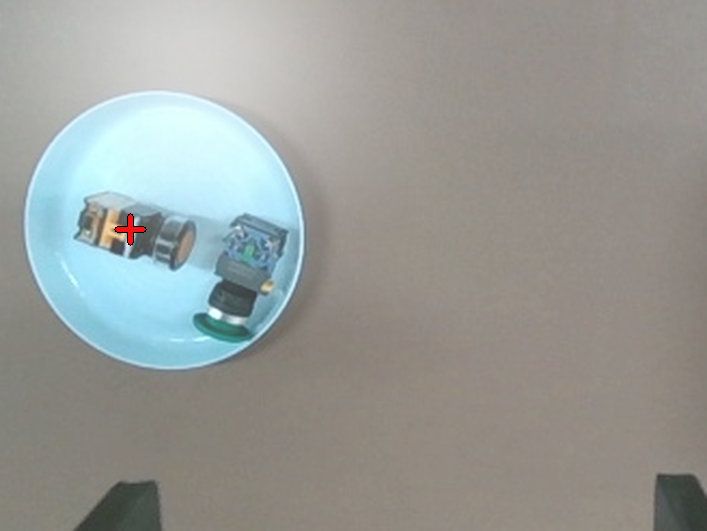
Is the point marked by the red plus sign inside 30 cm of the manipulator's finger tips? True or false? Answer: False
